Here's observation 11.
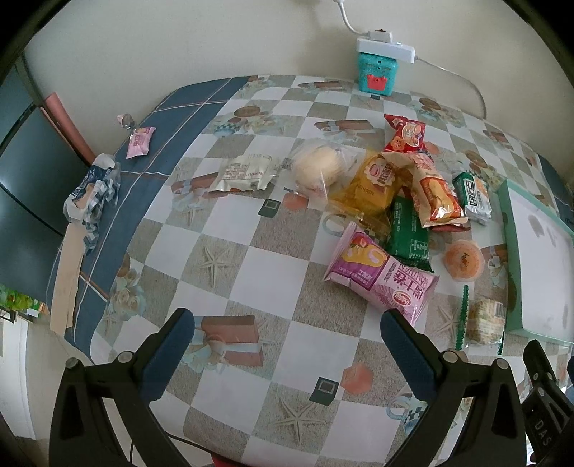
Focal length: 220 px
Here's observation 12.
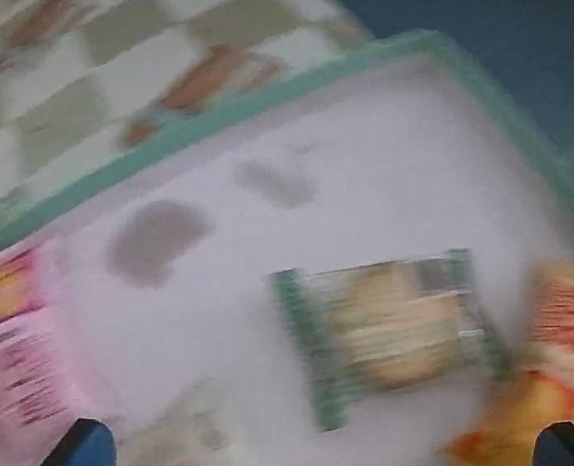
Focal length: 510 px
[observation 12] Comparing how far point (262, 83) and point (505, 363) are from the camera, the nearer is point (505, 363).
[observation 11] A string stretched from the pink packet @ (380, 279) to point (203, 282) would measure 17.6 centimeters.
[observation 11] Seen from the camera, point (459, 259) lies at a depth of 17.8 centimeters.
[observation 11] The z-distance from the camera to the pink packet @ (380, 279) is 16.7 centimeters.
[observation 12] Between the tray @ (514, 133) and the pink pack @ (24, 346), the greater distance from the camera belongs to the tray.
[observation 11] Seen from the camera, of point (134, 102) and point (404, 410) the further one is point (134, 102).
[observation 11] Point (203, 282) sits 22.3 centimeters from the camera.
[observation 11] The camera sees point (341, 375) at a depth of 16.9 centimeters.
